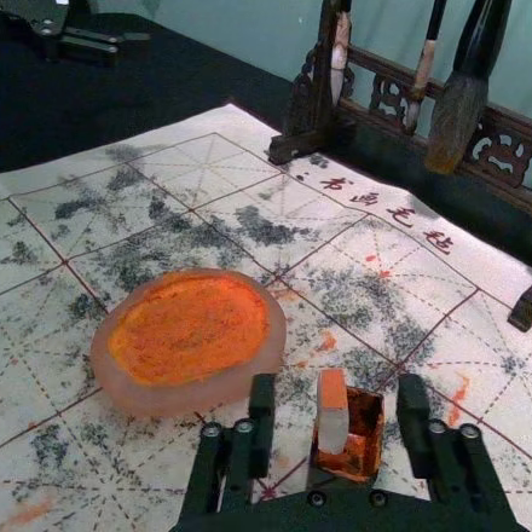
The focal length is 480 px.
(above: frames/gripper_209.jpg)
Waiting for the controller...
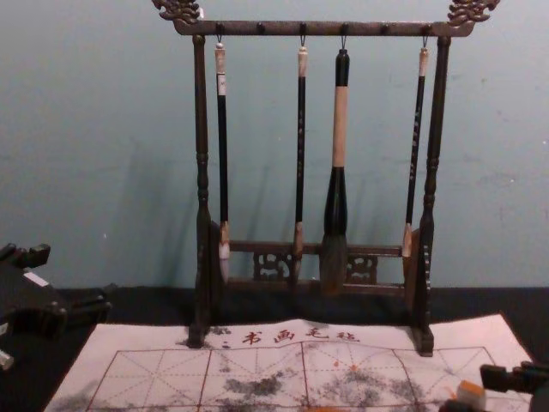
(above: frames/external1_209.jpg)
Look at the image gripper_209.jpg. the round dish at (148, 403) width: 10.3 cm
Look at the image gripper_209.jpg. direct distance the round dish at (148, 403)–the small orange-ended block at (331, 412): 12.3 cm
